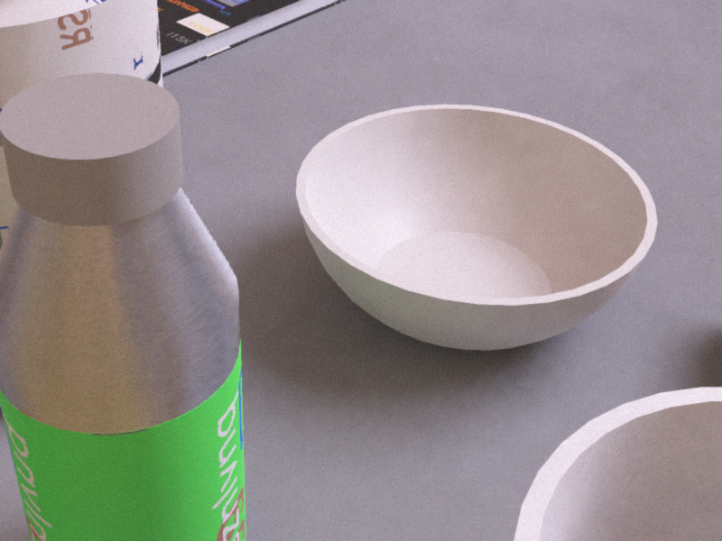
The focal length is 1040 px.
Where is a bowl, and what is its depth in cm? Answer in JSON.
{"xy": [474, 223], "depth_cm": 37.6}
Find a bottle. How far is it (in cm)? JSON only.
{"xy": [115, 323], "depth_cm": 18.1}
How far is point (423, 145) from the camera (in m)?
0.38
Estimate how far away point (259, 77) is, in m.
0.47
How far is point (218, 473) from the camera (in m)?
0.21
